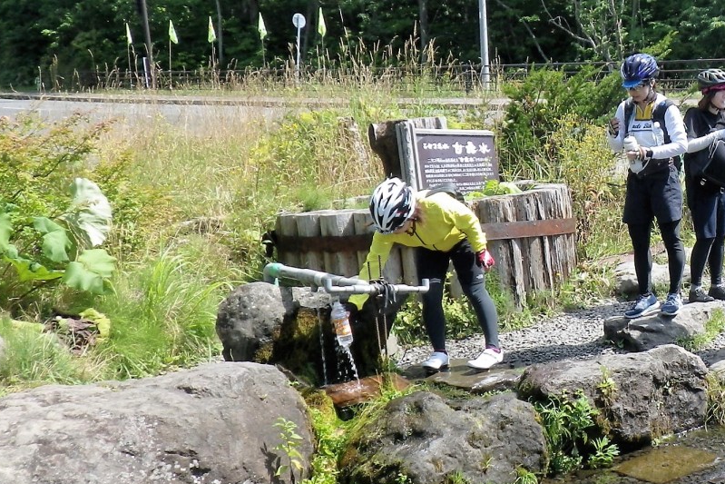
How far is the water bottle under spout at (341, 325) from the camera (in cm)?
498.8
